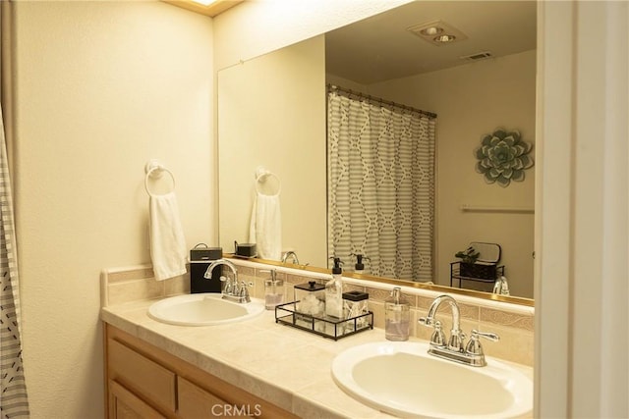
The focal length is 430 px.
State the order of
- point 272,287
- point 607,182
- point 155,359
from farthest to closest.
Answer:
1. point 272,287
2. point 155,359
3. point 607,182

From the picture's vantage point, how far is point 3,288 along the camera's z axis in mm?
1526

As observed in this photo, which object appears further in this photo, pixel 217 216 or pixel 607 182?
pixel 217 216

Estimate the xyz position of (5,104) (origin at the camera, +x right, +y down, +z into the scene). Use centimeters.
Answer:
(-114, -39, 160)

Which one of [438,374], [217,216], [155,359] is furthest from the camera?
[217,216]

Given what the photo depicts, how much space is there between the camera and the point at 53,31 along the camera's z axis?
1.67m

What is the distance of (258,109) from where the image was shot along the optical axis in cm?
203

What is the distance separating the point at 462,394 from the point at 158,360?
988mm

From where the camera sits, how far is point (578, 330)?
43 cm

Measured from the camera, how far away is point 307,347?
130cm

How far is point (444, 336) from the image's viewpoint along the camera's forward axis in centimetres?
122

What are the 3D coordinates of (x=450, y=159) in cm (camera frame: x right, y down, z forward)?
(43, -16, 136)

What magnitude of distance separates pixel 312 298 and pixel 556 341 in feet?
3.74

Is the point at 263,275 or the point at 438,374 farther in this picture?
the point at 263,275

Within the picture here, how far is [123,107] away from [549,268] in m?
1.85

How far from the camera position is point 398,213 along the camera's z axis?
1.51 metres

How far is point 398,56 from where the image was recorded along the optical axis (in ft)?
4.99

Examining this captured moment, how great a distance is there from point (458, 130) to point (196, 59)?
139 centimetres

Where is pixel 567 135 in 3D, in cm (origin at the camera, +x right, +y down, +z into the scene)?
(25, -7, 43)

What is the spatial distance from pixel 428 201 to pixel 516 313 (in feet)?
1.42

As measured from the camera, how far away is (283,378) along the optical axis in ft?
3.53

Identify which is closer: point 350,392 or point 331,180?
point 350,392

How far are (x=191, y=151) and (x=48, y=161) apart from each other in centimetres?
62
